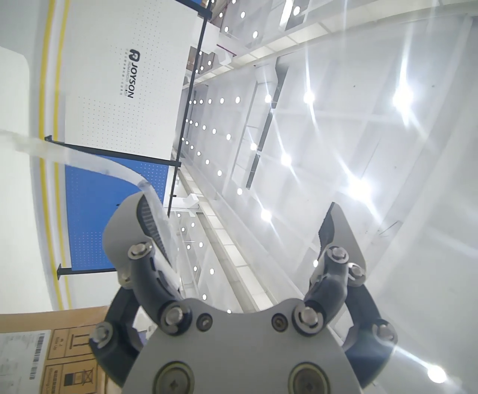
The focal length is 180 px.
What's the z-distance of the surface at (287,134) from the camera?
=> 7.94 metres
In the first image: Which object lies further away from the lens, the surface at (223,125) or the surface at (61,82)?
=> The surface at (223,125)
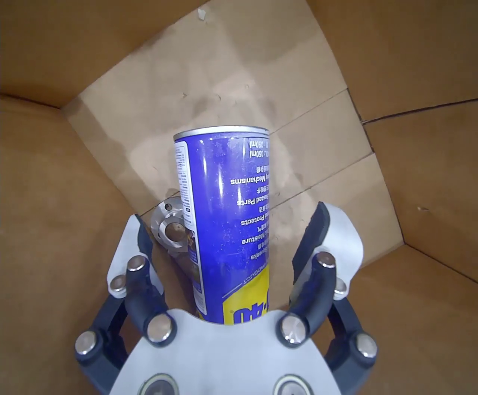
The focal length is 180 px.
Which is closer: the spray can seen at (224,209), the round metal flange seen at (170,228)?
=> The spray can
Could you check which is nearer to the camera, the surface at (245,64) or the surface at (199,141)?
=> The surface at (199,141)
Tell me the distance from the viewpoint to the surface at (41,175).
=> 0.11 metres
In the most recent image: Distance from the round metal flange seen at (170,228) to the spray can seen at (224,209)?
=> 0.08 metres
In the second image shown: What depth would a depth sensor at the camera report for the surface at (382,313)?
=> 0.15 metres
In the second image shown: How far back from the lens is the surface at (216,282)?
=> 0.13 metres
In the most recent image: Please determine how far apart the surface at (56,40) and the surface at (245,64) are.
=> 0.13 metres
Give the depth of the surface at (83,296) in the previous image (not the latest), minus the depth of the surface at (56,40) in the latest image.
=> 2.05 metres
